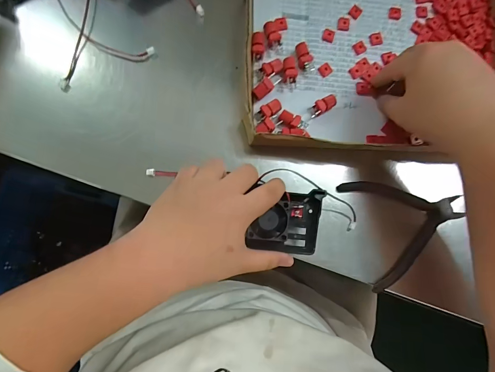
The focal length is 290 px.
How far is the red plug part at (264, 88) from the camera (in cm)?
32.2
